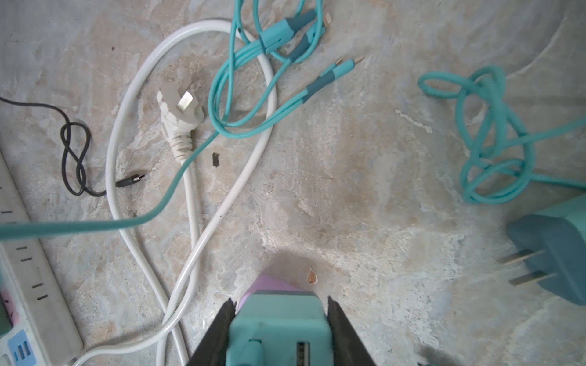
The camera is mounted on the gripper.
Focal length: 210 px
For this photo, is the white plug at <180, 107> or the teal charger at <279, 335> closer to the camera?
the teal charger
For this photo, is the spot at <455, 131> or the spot at <166, 148> closer to the camera?
the spot at <455, 131>
For this photo, is the spot at <382, 73> or the spot at <209, 58> closer to the camera?
the spot at <382, 73>
For this photo, is the spot at <411, 331> or the spot at <61, 354> closer to the camera?
the spot at <411, 331>
